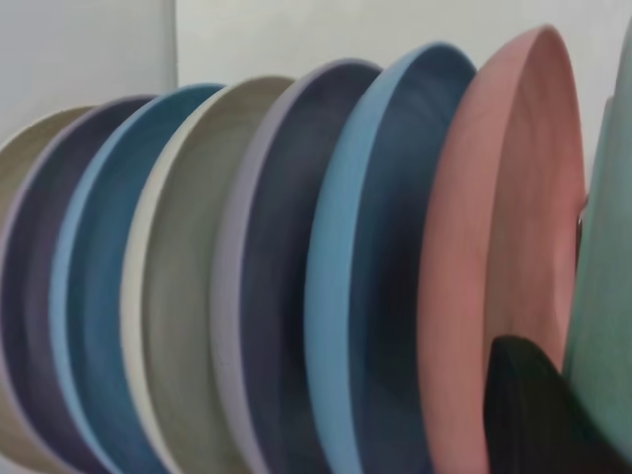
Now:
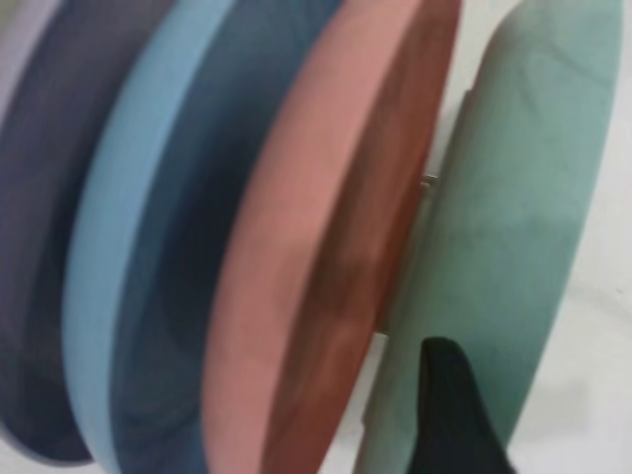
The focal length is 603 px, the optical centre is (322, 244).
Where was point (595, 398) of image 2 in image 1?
out of view
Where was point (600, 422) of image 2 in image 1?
out of view
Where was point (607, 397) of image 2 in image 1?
out of view
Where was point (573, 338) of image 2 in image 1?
out of view
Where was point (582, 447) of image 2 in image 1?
out of view
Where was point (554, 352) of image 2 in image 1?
out of view
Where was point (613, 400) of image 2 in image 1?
out of view
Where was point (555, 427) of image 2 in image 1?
out of view
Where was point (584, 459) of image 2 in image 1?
out of view
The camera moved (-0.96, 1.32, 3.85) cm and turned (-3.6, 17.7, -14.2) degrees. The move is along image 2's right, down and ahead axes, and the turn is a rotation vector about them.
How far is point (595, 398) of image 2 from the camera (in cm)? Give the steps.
In image 1: out of view, so can't triangulate
Estimated depth ≈ 30.8 cm
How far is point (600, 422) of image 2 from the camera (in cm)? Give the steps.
In image 1: out of view, so can't triangulate
Estimated depth ≈ 30.8 cm
